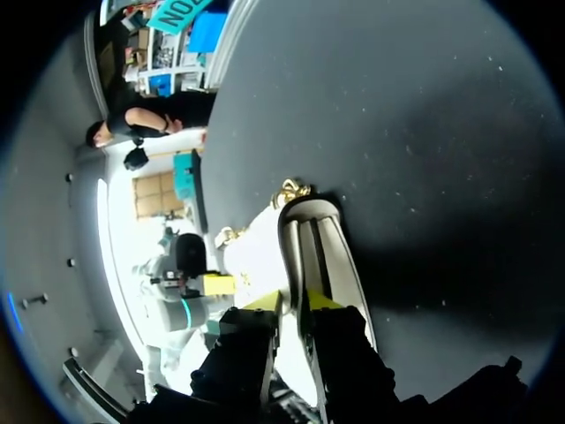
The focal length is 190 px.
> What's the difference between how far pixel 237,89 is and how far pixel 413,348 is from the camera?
Around 16.8 cm, I think.
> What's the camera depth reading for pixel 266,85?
16.3 cm.
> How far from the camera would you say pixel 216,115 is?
Pixel 216,115 sits about 38.2 cm away.
